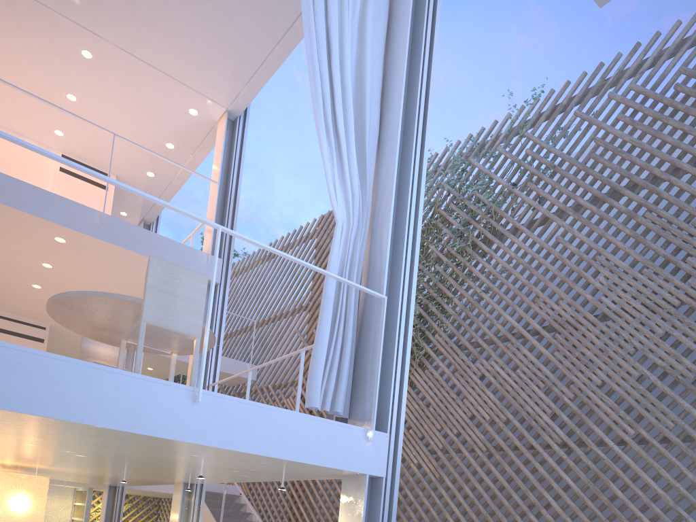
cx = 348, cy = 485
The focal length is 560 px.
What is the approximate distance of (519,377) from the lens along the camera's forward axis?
369cm

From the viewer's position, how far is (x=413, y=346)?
14.4ft

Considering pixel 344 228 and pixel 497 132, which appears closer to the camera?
pixel 344 228

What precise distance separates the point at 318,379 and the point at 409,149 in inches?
40.1

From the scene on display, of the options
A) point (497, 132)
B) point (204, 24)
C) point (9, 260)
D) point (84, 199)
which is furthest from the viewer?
point (84, 199)

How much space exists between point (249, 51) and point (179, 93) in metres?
0.65

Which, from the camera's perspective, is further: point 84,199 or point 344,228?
point 84,199

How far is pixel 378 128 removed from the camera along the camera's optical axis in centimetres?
221

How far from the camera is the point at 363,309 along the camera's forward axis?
85.5 inches

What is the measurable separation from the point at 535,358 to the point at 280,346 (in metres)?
3.04

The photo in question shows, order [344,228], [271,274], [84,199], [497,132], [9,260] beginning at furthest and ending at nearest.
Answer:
1. [271,274]
2. [84,199]
3. [497,132]
4. [9,260]
5. [344,228]

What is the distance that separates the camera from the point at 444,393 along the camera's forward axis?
4.10 meters

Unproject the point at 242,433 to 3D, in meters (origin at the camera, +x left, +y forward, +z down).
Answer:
(0.33, 1.73, -0.16)

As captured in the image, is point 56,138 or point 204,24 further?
point 56,138

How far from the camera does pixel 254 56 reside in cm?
328

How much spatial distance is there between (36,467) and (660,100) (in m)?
4.31

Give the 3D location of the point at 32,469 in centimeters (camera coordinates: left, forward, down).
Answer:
(207, 367, -11)

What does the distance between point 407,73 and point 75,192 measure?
3.25m

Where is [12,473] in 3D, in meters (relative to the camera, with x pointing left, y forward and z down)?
(1.87, 3.12, -0.07)

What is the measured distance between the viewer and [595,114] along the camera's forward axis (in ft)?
11.7

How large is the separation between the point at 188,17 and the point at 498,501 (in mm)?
4168

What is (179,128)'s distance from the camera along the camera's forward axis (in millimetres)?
3948

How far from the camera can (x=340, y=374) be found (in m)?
2.09
